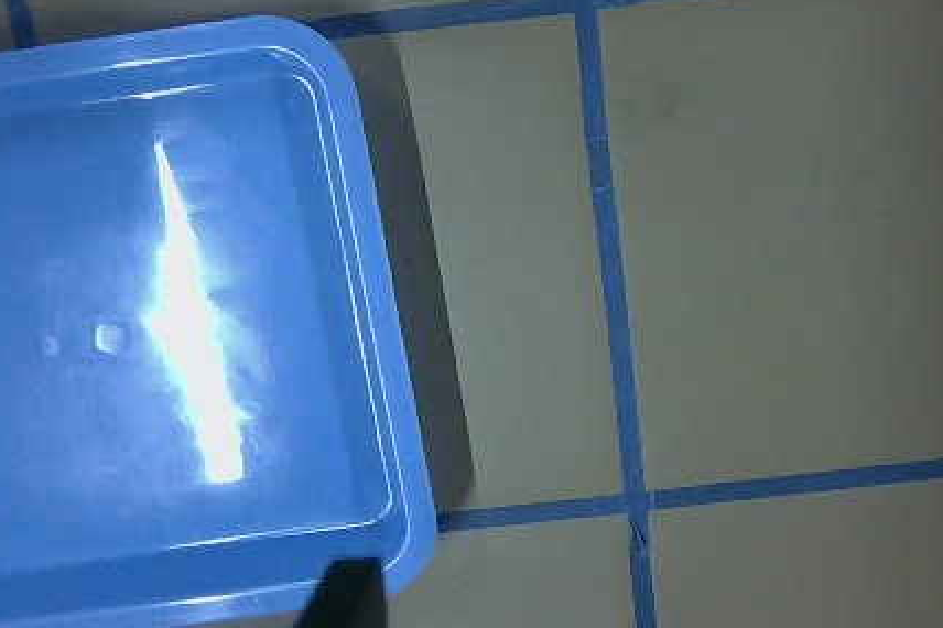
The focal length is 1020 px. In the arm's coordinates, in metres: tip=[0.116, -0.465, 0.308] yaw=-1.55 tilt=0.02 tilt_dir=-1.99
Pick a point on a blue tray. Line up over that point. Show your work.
Blue tray: pixel (161, 424)
Going straight down, the gripper lands at: (628, 249)
Offset right in the image ≈ -0.221 m
Offset up in the image ≈ -0.078 m
Image right, in the arm's axes = (cos(yaw), sin(yaw)) = (cos(-1.55), sin(-1.55)) = (0.021, -1.000)
Image up, in the arm's axes = (-sin(yaw), cos(yaw)) = (1.000, 0.021)
Move = offset right × image right + offset up × image up = -0.221 × (0.021, -1.000) + (-0.078) × (1.000, 0.021) = (-0.083, 0.219) m
New position = tip + move = (0.116, -0.465) + (-0.083, 0.219) = (0.033, -0.246) m
Length of the move = √((-0.083)² + 0.219²) = 0.234 m
Lined up to begin with (within 0.02 m)? 0.234 ≥ 0.02, so no
